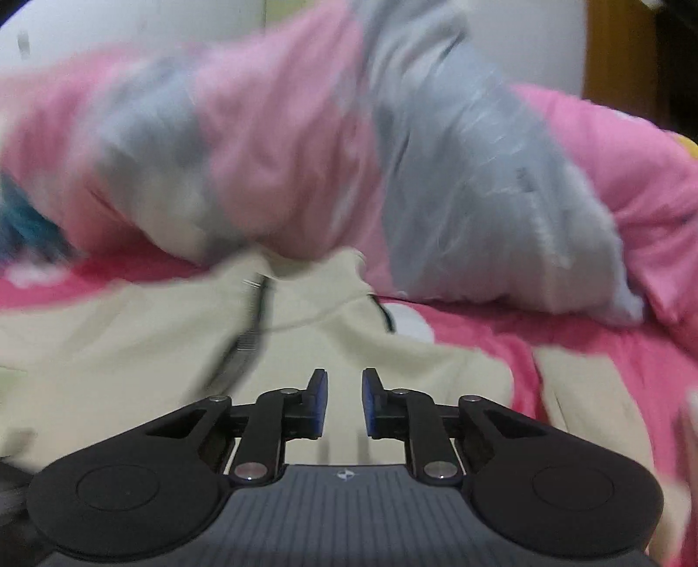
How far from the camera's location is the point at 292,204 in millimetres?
299

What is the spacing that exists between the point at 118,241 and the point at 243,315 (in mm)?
286

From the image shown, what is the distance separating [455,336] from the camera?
29.2cm

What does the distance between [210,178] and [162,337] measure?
0.502 ft

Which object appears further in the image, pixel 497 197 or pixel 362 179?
pixel 362 179

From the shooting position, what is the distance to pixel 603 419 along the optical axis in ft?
0.669

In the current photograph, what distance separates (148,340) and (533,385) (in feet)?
1.139

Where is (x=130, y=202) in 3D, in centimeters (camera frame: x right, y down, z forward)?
(-22.7, -10.2, 27.7)

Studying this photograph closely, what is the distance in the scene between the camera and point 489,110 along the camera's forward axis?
0.238 metres

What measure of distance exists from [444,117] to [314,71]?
0.127 metres

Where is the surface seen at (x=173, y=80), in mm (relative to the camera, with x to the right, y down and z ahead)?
(-182, -231, 249)

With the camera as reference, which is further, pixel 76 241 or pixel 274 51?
pixel 76 241

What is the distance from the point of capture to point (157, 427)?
0.064 meters

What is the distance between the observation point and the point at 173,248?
32.9 centimetres

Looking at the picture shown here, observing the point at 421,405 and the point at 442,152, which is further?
the point at 442,152

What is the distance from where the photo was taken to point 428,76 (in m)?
0.254

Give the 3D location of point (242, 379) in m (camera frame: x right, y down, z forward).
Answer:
(-0.082, 0.063, 0.246)

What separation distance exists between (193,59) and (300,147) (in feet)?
0.663

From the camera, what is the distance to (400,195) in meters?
0.288

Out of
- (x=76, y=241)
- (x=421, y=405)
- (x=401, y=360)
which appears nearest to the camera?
(x=421, y=405)

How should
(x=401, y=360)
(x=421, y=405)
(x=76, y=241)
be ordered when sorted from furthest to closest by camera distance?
1. (x=76, y=241)
2. (x=401, y=360)
3. (x=421, y=405)

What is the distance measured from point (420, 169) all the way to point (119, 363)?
0.321 metres

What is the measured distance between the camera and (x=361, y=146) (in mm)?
277
